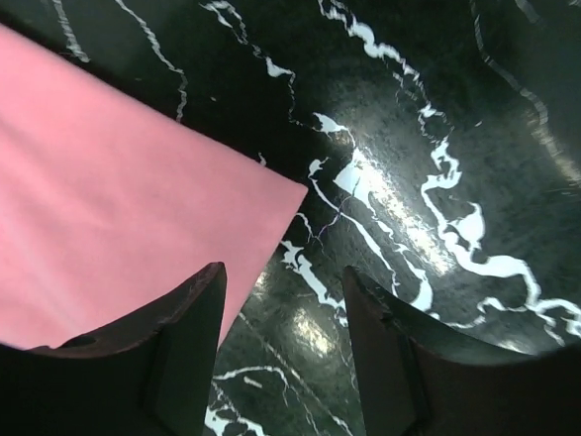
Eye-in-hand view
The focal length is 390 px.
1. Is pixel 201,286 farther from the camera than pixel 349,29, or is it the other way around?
pixel 349,29
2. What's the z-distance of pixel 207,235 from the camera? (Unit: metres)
0.18
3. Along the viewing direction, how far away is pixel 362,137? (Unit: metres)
0.18
